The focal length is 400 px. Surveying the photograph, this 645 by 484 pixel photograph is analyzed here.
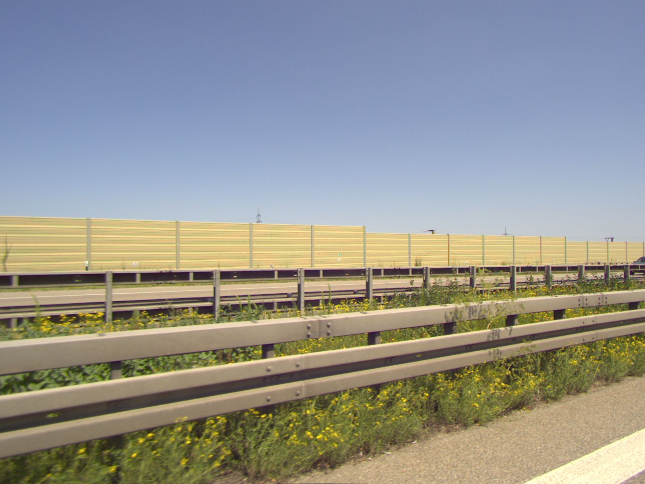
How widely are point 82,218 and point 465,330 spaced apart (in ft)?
80.5

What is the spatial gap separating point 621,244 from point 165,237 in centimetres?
6039

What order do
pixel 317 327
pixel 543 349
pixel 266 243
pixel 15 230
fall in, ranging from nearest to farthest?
1. pixel 317 327
2. pixel 543 349
3. pixel 15 230
4. pixel 266 243

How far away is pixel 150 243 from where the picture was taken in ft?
82.4

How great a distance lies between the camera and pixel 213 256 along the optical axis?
27.1 metres

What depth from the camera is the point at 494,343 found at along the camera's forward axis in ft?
13.0

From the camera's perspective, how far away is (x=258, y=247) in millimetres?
28735

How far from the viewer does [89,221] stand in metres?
23.5

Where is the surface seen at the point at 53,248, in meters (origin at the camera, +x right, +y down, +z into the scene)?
(-15.26, 0.36, 22.59)

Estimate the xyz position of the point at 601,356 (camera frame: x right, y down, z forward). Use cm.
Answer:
(343, 136, 486)

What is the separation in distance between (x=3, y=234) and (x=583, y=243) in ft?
192

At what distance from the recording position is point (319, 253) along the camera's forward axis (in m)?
31.2

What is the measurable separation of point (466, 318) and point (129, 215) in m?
24.7

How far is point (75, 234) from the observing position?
23125 millimetres

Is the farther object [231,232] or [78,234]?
[231,232]

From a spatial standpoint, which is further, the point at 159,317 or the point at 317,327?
the point at 159,317

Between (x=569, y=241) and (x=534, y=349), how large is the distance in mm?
52537

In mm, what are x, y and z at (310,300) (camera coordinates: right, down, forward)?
(-200, 932, 6543)

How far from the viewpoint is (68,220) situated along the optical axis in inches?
903

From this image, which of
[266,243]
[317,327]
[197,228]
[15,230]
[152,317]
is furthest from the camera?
[266,243]

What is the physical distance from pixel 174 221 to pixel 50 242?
6.81 m

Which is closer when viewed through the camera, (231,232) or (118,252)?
(118,252)

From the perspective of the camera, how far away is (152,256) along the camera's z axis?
25131 millimetres
